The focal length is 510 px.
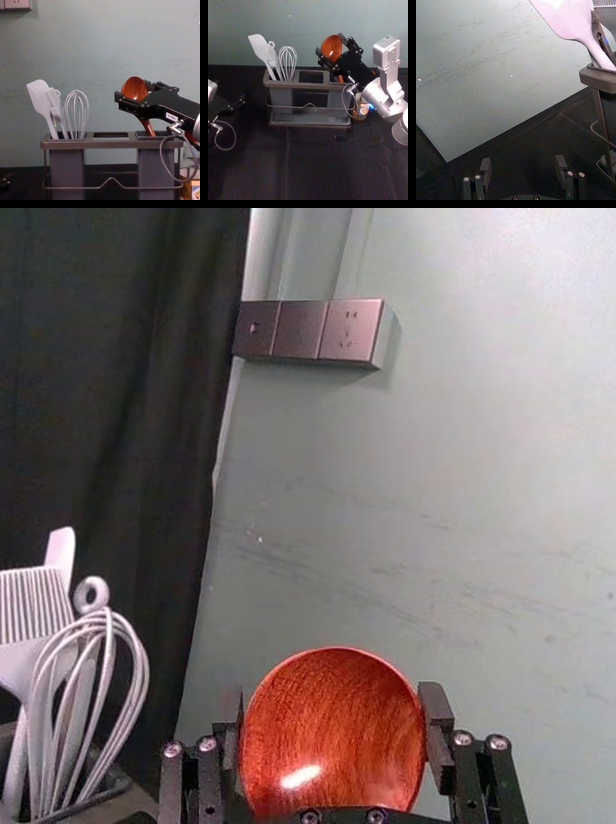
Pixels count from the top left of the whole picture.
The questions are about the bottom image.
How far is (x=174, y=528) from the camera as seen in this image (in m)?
0.85

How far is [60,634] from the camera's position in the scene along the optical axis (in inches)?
8.48

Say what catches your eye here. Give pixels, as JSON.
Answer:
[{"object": "bowl", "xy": [333, 722]}]

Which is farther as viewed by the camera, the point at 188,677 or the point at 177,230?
the point at 188,677

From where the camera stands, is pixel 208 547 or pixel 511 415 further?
pixel 208 547

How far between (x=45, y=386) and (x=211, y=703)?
0.58 m

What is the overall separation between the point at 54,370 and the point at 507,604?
0.69 meters

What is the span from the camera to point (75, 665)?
0.725 ft

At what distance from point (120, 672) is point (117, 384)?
0.49 meters

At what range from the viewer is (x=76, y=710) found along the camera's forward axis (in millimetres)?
224

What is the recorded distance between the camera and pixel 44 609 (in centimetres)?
22.0

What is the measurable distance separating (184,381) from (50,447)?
0.745ft

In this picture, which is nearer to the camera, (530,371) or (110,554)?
(530,371)

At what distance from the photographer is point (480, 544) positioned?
64.5 cm

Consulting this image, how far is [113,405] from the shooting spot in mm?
768

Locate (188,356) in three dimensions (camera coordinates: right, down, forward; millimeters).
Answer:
(-192, -256, 803)

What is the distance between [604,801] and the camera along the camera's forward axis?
0.57m

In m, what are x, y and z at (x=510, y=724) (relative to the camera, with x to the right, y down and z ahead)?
(0.247, 0.256, 0.621)
